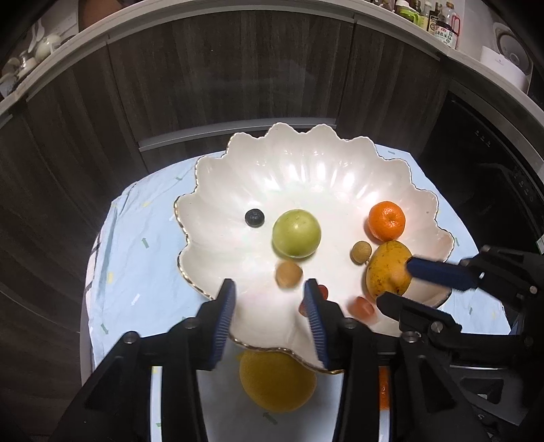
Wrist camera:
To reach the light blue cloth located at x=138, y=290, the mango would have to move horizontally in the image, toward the left.
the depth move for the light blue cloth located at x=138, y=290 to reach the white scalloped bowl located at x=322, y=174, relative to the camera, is farther
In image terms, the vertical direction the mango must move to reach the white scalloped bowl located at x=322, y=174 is up.
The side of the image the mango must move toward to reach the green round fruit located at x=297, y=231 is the left.
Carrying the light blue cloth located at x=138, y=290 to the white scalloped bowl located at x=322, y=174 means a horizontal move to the right in the frame.
